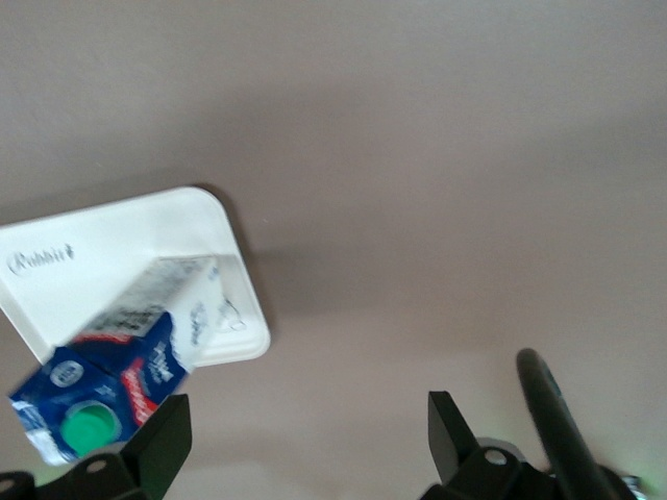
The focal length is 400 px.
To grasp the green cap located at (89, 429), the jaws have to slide left.
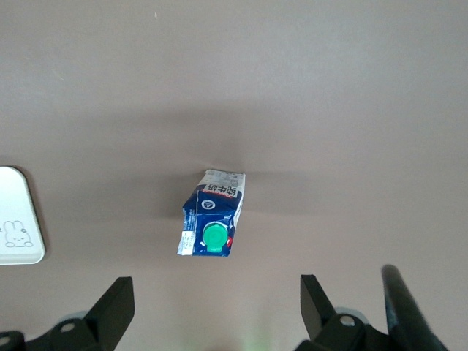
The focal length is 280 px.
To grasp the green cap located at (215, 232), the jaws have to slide left.
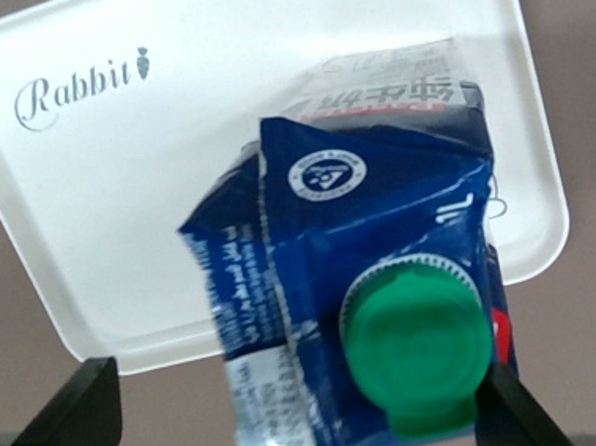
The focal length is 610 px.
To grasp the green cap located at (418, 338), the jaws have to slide right.
